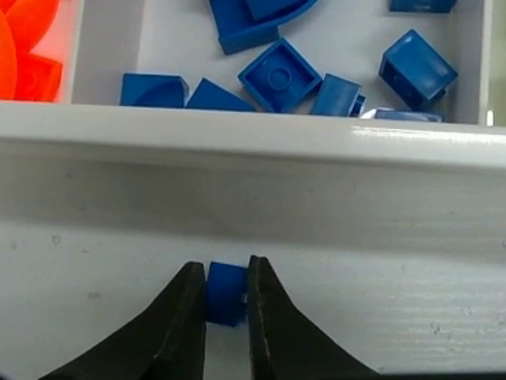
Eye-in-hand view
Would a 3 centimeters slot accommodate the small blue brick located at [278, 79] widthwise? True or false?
true
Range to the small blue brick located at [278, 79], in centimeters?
It's 14.5 centimeters away.
